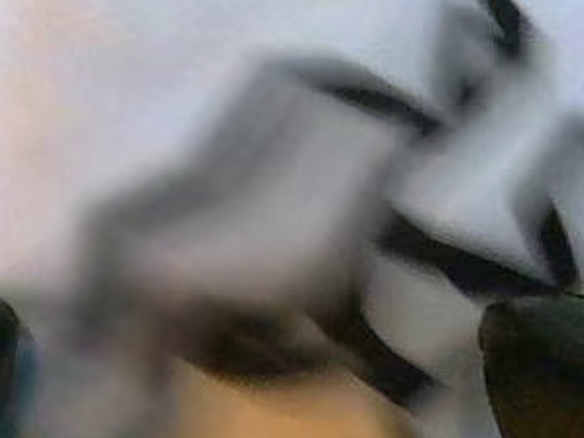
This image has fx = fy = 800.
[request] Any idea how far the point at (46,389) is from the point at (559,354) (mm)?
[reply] About 63 millimeters
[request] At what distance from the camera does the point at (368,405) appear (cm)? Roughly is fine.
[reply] About 11 centimeters
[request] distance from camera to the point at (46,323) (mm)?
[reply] About 105 millimeters
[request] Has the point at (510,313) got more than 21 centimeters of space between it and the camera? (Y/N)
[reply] N
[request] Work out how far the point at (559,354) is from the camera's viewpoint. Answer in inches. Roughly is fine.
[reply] About 3 inches
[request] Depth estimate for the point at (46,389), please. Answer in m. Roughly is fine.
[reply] About 0.10 meters
